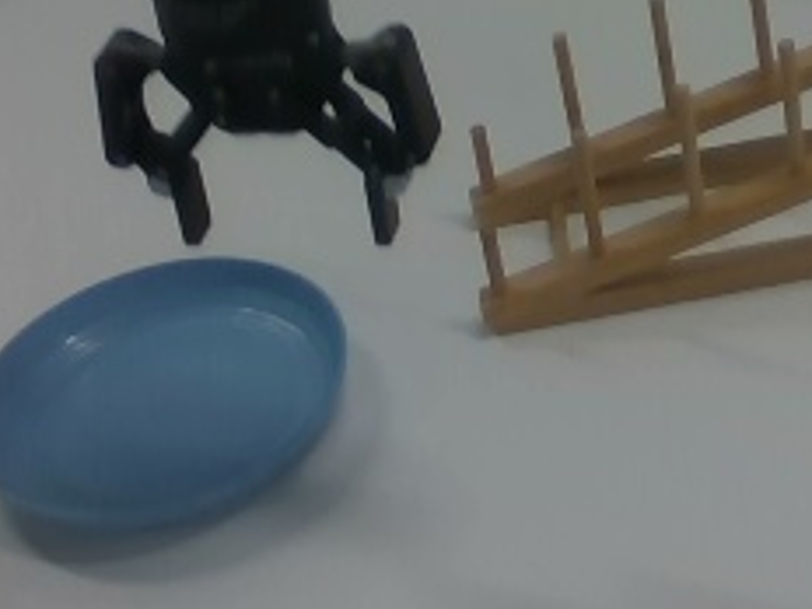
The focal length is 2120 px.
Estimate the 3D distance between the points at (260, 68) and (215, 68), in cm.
2.1
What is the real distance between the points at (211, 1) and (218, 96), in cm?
6.0
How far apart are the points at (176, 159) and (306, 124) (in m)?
0.070
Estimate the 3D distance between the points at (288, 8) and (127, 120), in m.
0.110
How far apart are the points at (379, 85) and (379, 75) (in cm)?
0.5
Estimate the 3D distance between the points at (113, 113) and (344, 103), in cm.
10.3
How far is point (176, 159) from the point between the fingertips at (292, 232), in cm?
6.5
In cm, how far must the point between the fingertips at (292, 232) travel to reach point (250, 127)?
6.6
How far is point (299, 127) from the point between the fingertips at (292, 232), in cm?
6.8
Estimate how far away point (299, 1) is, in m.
0.901
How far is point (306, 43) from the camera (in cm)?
92.1
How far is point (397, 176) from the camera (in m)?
0.957
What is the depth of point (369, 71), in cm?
92.9
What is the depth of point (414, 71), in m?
0.938
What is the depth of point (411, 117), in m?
0.928
